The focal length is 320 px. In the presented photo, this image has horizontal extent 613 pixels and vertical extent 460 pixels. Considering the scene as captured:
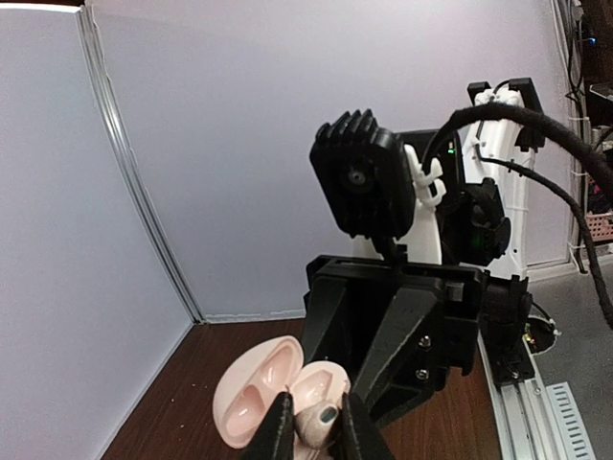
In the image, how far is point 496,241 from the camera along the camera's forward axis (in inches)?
9.63

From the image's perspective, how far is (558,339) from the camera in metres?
0.432

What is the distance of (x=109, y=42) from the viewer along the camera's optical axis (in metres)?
0.601

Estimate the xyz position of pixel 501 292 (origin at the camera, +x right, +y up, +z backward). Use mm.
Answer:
(271, -77, -412)

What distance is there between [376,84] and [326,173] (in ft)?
1.674

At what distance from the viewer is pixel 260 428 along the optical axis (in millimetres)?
70

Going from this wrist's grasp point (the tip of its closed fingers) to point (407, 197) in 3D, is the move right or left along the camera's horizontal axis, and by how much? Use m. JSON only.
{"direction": "right", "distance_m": 0.037}

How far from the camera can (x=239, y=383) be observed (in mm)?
101

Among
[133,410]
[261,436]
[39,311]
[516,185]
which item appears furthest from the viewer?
[133,410]

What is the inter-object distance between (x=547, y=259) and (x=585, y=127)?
30.7 cm

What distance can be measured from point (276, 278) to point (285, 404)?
70.7 cm

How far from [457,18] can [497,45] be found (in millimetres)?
91

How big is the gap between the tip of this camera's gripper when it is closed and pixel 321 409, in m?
0.003

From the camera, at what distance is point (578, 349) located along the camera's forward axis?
397mm

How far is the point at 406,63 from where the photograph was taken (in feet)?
1.709

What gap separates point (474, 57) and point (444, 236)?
46.6 centimetres

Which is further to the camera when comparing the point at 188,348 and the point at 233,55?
the point at 188,348

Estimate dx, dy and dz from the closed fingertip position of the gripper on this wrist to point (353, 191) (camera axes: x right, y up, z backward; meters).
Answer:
(0.015, 0.073, -0.037)

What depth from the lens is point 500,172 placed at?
0.963ft

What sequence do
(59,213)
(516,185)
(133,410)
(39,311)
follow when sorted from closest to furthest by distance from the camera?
(516,185) → (39,311) → (59,213) → (133,410)

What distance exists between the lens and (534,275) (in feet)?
1.972

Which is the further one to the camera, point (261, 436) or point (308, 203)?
point (308, 203)

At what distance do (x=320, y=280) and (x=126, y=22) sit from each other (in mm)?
827

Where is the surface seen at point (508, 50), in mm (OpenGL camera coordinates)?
(363, 356, -460)

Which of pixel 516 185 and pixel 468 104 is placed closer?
pixel 516 185

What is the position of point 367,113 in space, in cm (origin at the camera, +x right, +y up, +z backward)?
(2.0, 4.9, -11.8)

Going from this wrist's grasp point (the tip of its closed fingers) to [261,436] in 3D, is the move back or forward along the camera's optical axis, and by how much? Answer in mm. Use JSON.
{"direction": "back", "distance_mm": 26}
